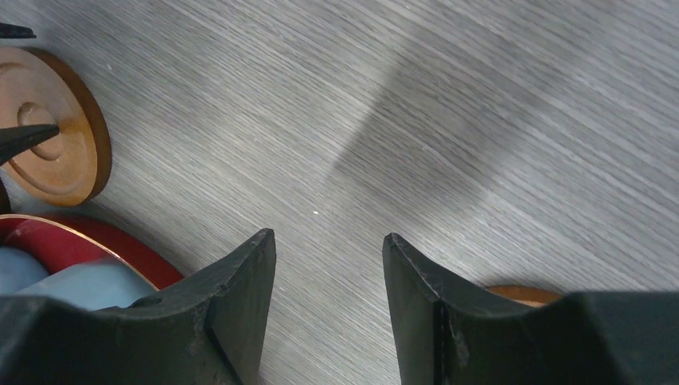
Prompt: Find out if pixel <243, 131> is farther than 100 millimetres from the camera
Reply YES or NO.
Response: YES

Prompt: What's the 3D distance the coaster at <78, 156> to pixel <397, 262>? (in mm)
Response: I get 232 millimetres.

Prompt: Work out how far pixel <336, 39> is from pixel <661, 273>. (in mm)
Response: I'd say 183 millimetres.

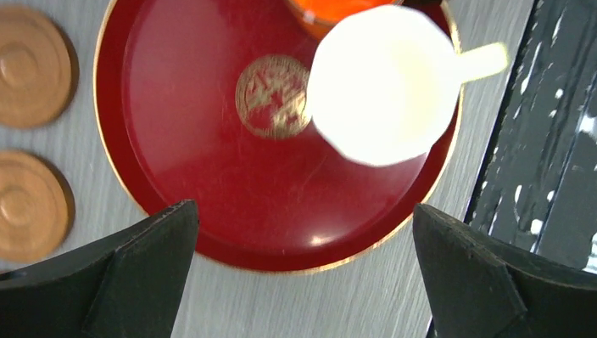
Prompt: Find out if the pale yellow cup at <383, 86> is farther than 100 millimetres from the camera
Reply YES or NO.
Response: YES

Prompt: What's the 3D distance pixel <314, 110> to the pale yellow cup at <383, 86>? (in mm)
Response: I get 40 millimetres.

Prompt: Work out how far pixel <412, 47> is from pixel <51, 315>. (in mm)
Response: I'd say 188 millimetres.

